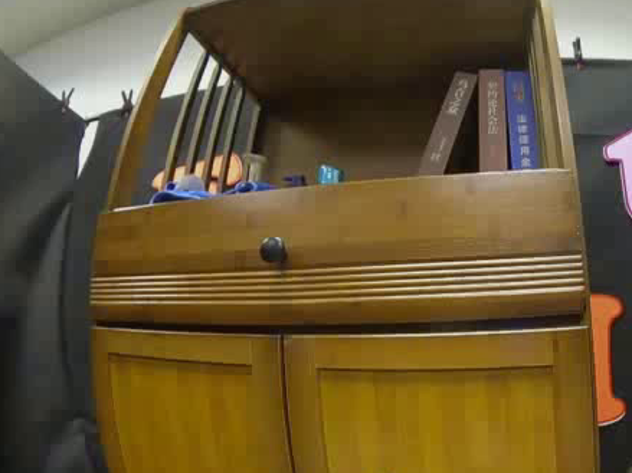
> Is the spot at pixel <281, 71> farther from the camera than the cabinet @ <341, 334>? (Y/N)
Y.
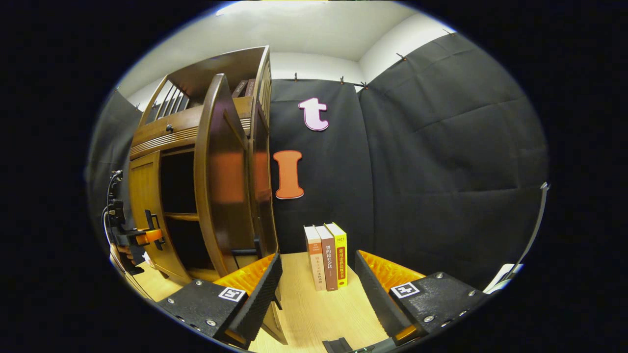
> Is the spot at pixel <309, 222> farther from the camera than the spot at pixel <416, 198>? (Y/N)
Y.
